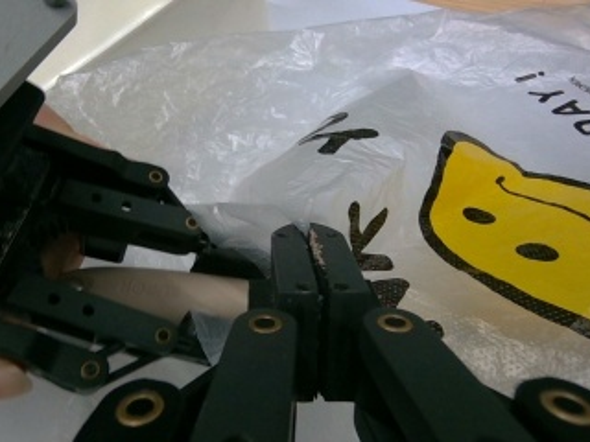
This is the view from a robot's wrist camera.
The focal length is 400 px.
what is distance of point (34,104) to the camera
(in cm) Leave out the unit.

7.6

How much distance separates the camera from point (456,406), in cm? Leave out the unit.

6.4

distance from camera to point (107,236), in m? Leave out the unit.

0.139

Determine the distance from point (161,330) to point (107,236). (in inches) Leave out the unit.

2.1

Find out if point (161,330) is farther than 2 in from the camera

yes

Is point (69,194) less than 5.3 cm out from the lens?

no

